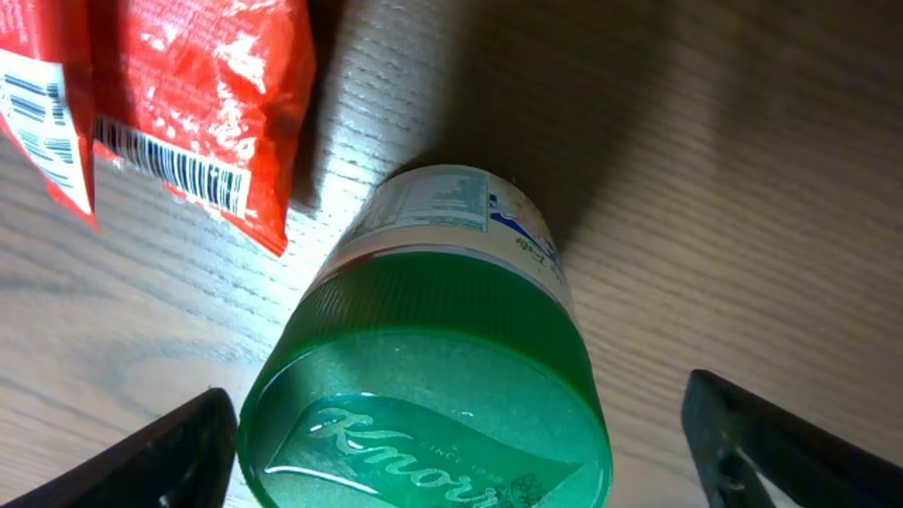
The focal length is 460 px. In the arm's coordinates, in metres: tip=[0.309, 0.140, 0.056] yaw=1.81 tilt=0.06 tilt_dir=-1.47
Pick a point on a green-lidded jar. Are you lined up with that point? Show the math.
Green-lidded jar: at (421, 408)
Spot straight below the gripper: (446, 420)
Offset right in the picture ≈ -0.003 m
Offset up in the picture ≈ 0.017 m
Picture right, in the arm's axes = (cos(yaw), sin(yaw)) = (cos(1.81), sin(1.81)) = (-0.237, 0.972)
Picture up, in the arm's axes = (-sin(yaw), cos(yaw)) = (-0.972, -0.237)
Move = offset right × picture right + offset up × picture up = -0.003 × (-0.237, 0.972) + 0.017 × (-0.972, -0.237) = (-0.016, -0.007) m
Target = tip + move = (0.309, 0.140) + (-0.016, -0.007) = (0.293, 0.133) m
Length of the move = √((-0.016)² + (-0.007)²) = 0.017 m
Lined up (within 0.02 m)? 0.017 < 0.02, so yes
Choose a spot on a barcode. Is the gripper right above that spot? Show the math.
Barcode: at (202, 177)
Spot straight below the gripper: (446, 420)
Offset right in the picture ≈ -0.065 m
Offset up in the picture ≈ 0.040 m
Picture right, in the arm's axes = (cos(yaw), sin(yaw)) = (cos(1.81), sin(1.81)) = (-0.237, 0.972)
Picture up, in the arm's axes = (-sin(yaw), cos(yaw)) = (-0.972, -0.237)
Move = offset right × picture right + offset up × picture up = -0.065 × (-0.237, 0.972) + 0.040 × (-0.972, -0.237) = (-0.023, -0.073) m
Target = tip + move = (0.309, 0.140) + (-0.023, -0.073) = (0.286, 0.067) m
Length of the move = √((-0.023)² + (-0.073)²) = 0.077 m
Lined up (within 0.02 m)? 0.077 ≥ 0.02, so no
